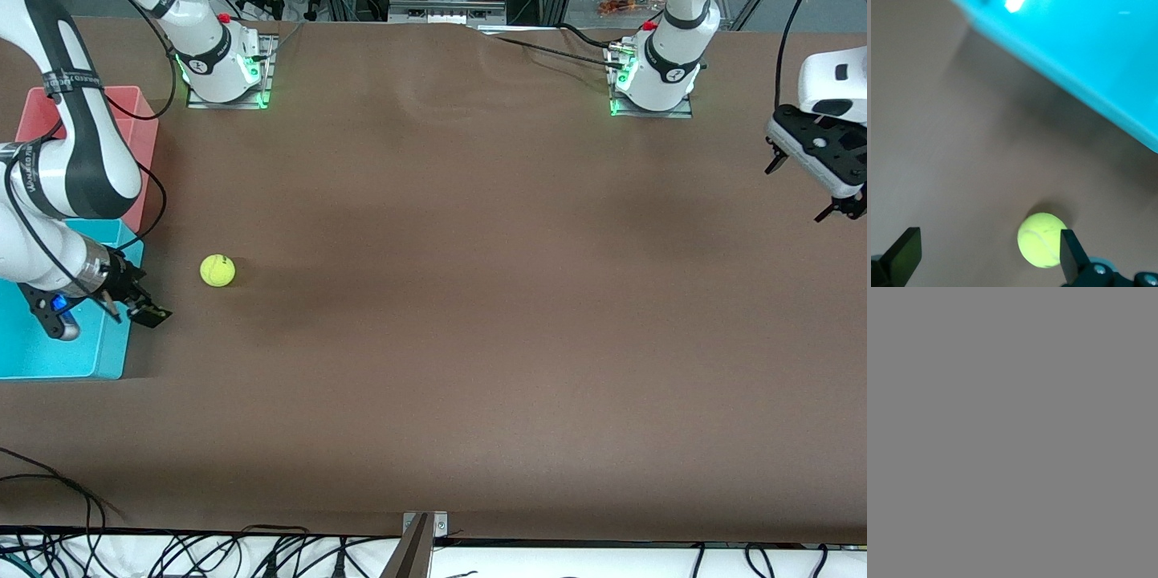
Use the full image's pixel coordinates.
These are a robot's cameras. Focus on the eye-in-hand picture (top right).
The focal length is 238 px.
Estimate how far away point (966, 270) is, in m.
0.348
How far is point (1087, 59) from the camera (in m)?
0.293
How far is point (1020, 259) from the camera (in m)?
0.347
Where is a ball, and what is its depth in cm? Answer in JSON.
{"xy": [1041, 239], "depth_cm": 28.4}
